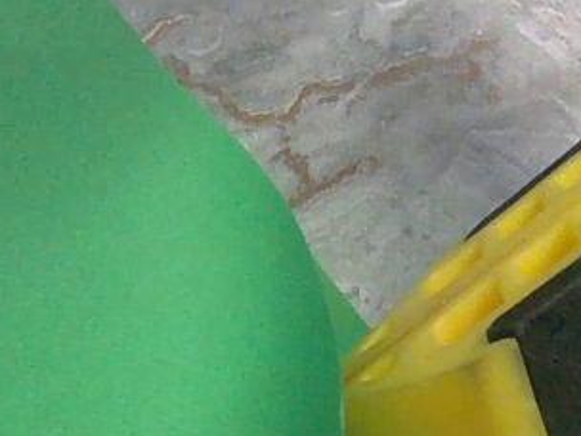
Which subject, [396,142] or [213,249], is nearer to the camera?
[213,249]

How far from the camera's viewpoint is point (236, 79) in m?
0.135

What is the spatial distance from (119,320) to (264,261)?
0.027 m

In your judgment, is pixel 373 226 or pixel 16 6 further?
pixel 373 226

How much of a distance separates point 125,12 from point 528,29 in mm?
97

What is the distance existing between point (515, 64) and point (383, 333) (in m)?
0.090

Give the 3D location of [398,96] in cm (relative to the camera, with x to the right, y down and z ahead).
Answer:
(2.2, -2.4, 15.3)

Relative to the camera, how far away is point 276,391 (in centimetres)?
12.9

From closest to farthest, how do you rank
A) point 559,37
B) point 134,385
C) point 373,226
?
point 134,385
point 373,226
point 559,37

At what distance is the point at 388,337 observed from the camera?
10.6 cm

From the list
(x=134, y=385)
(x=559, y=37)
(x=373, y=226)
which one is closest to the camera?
(x=134, y=385)

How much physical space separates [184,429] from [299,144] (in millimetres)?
55

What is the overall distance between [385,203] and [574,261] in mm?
73

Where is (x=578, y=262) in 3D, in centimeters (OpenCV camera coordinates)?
(2.9, 0.5, 7.5)

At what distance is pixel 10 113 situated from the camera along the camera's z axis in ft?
0.376

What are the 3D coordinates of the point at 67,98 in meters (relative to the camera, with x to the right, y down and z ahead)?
(-0.034, -0.018, 0.119)

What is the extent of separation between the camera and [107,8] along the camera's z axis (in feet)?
0.409

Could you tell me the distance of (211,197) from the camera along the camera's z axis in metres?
0.128

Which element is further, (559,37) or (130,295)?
(559,37)

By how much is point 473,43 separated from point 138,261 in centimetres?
9.1

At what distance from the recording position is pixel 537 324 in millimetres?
72

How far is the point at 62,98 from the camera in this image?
0.119 meters

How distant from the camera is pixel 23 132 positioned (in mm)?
115
